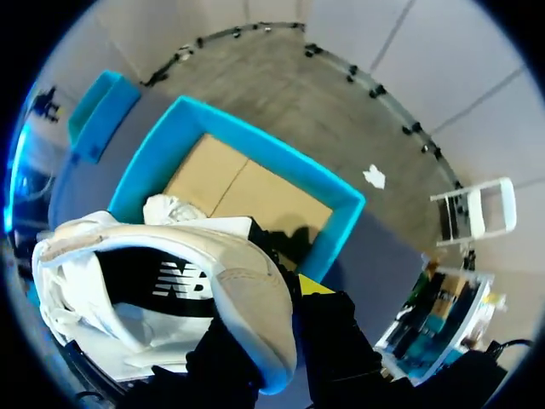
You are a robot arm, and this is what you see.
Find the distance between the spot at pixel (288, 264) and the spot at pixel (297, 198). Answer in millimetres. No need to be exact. About 138 mm.
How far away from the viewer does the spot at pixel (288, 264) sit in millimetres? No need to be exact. About 353 mm.
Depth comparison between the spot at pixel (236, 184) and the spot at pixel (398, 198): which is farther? The spot at pixel (398, 198).
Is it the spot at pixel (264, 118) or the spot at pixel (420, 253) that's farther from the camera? The spot at pixel (264, 118).
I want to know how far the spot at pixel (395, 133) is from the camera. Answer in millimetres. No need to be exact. About 1286 mm.
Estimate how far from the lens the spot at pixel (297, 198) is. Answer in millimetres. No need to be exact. About 369 mm.
